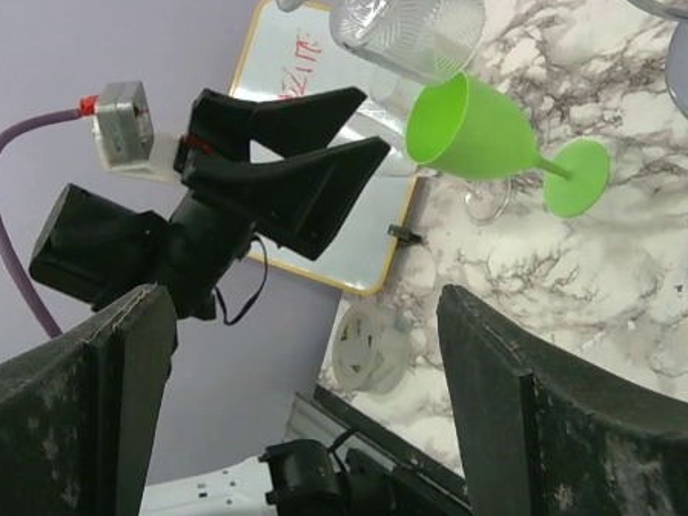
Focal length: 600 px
**Range to the spot at (545, 446)? Roughly is fine. Reply in plain English.**
Measured from the camera, the spot at (545, 446) is 8cm away.

**Range to the spot at (260, 208)? Roughly is fine. Reply in plain English.**
Measured from the camera, the spot at (260, 208) is 36cm away.

**Range to the spot at (131, 56)? Roughly is fine. Reply in plain English.**
Measured from the camera, the spot at (131, 56) is 80cm away.

**Range to the spot at (453, 221)? Roughly is fine. Reply in plain English.**
Measured from the camera, the spot at (453, 221) is 71cm away.

**Range to the spot at (42, 352)? Roughly is fine. Reply in plain English.**
Measured from the camera, the spot at (42, 352) is 10cm away.

**Range to the spot at (221, 386)? Roughly is fine. Reply in plain English.**
Measured from the camera, the spot at (221, 386) is 89cm away.

**What's the range from the camera to the spot at (486, 277)? Roughly is fine. Reply in plain English.**
The range from the camera to the spot at (486, 277) is 64cm.

